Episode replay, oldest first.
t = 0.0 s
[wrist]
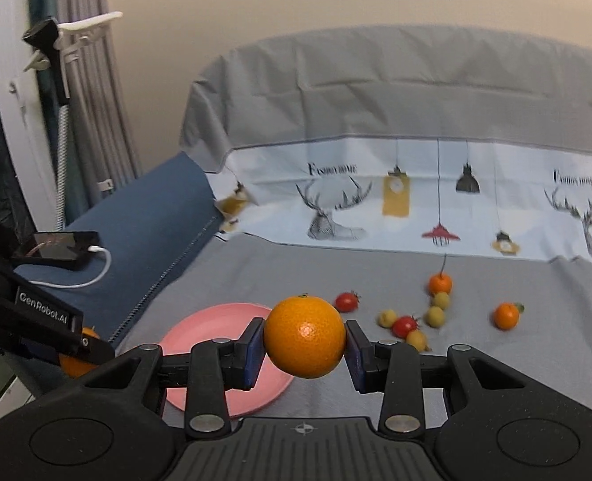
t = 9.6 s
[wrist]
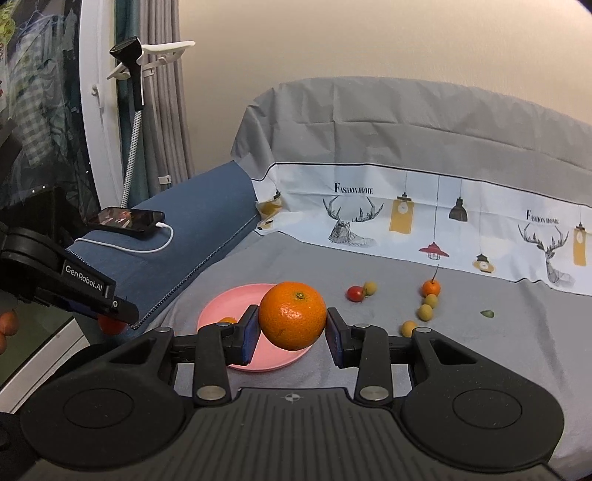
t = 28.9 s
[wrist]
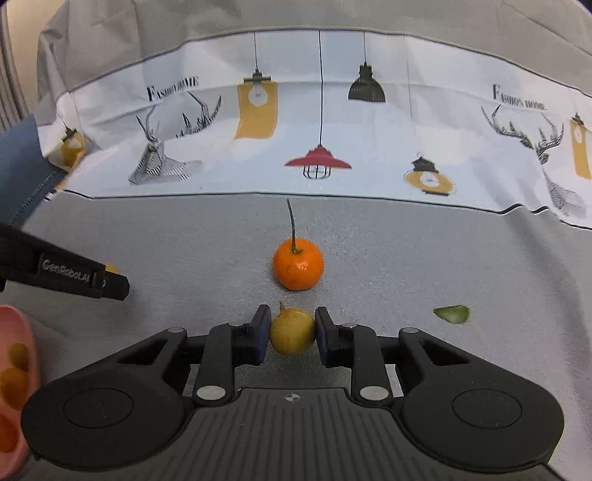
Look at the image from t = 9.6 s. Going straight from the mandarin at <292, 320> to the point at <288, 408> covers 3 in.
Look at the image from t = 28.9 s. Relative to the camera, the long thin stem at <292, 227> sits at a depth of 10 in.
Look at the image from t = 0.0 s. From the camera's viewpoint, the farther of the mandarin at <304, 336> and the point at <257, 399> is the point at <257, 399>.
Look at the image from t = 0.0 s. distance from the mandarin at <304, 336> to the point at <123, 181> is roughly 44 in
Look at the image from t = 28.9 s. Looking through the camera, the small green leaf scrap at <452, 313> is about 7 in away.
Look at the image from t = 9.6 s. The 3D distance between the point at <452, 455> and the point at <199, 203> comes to 24 in.
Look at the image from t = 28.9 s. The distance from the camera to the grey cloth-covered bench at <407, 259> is 9 in.
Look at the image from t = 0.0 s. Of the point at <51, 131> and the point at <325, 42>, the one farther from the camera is the point at <51, 131>.
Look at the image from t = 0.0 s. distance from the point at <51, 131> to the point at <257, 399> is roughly 39 in
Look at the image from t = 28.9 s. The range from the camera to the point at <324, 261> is 8 in.
